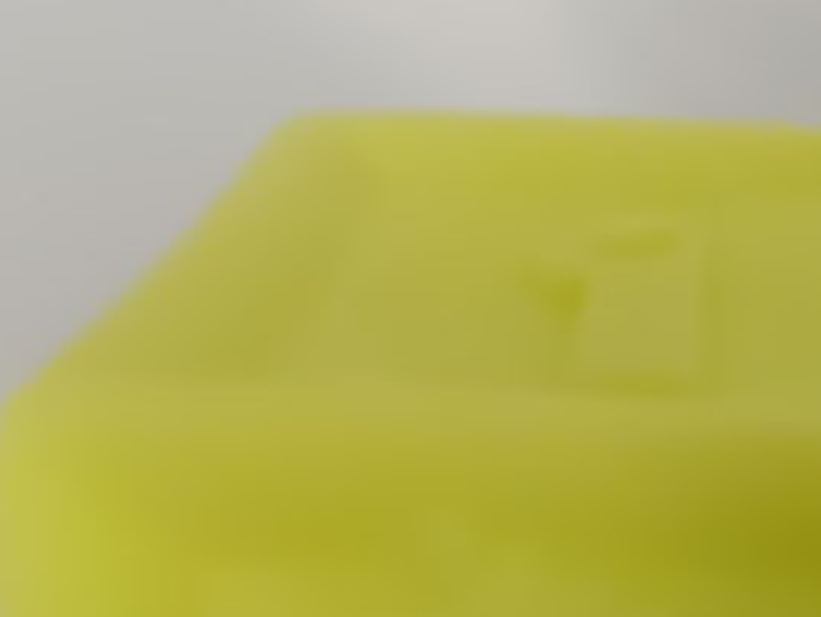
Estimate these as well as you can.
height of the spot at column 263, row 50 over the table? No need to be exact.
0 cm
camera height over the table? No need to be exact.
22 cm
